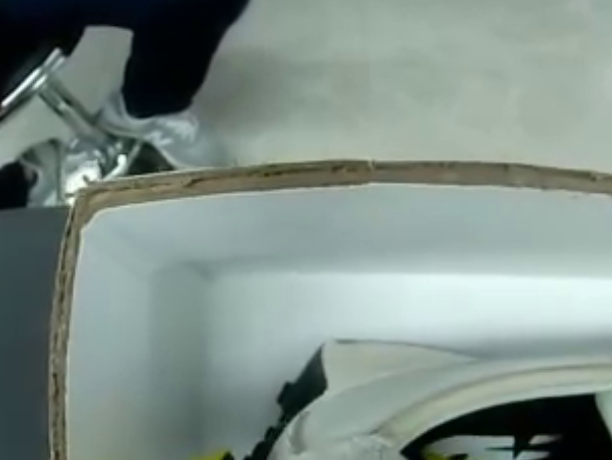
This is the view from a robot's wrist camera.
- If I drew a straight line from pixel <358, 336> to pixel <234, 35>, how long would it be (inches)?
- 47.8 in.
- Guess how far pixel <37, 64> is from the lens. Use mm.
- 532 mm.
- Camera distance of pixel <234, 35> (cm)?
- 118.2 cm.
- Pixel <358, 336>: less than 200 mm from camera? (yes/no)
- Yes.
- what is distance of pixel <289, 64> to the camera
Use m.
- 1.131 m.
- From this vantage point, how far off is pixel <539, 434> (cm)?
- 11.2 cm.
